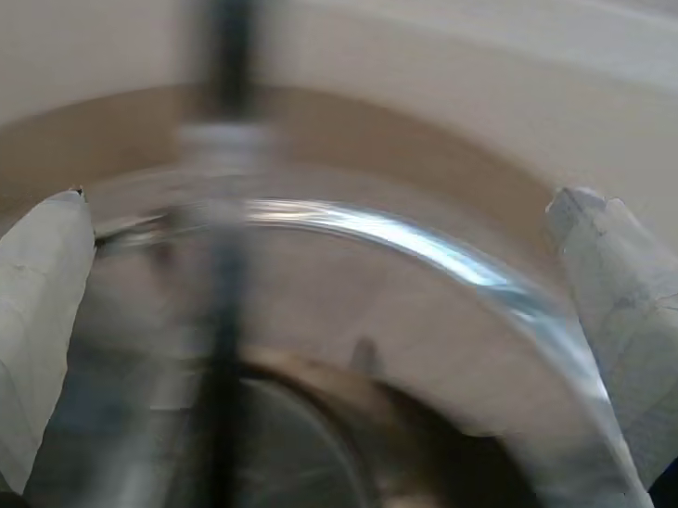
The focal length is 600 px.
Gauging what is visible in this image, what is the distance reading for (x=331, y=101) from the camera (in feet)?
0.68

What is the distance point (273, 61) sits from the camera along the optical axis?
8.15 inches

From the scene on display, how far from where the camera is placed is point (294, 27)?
21.2 cm

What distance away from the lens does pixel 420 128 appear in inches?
8.39
